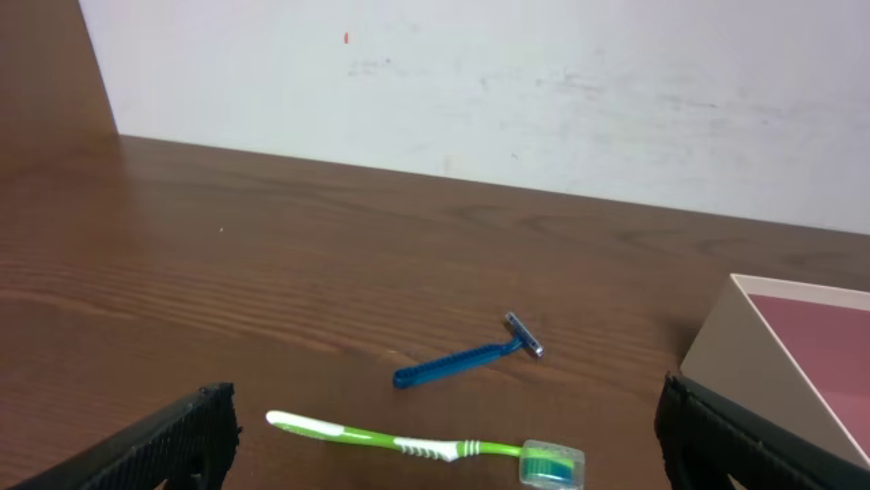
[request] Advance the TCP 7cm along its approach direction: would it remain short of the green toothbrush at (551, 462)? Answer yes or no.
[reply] Yes
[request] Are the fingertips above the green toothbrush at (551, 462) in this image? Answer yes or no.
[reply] Yes
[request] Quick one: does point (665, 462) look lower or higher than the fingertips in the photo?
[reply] Lower
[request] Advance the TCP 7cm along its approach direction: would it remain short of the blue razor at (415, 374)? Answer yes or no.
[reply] Yes
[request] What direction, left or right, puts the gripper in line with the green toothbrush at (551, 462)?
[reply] Right
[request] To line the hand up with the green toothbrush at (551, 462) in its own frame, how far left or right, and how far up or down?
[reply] 6.7cm to the right; 15.1cm down
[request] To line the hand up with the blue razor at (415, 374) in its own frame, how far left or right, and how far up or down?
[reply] 1.4cm to the left; 14.3cm down
